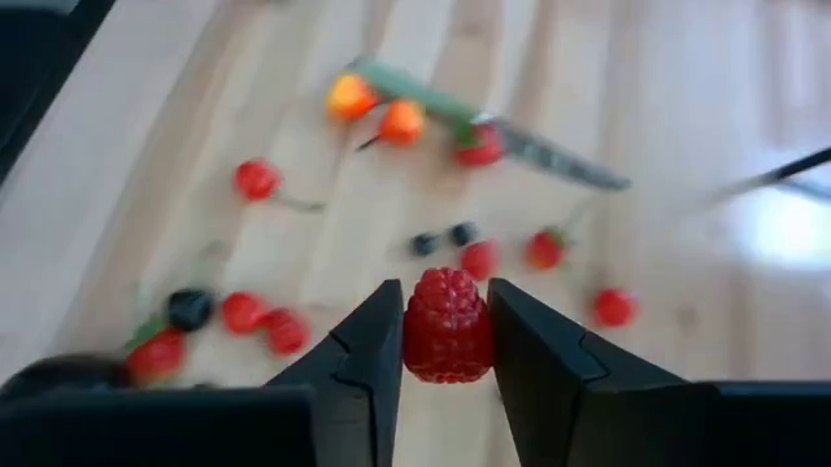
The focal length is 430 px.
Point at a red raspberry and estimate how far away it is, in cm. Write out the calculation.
Position in the image: (447, 323)
Endpoints: (448, 269), (448, 383)
Size in pixels = 383 - 269 = 114 px
Actual size ≈ 2.7 cm
Distance = focal length · actual size / size in pixels = 430 · 2.7 / 114 = 10.2 cm
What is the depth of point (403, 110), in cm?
27.8
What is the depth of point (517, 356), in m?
0.087
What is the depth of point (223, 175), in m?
0.272
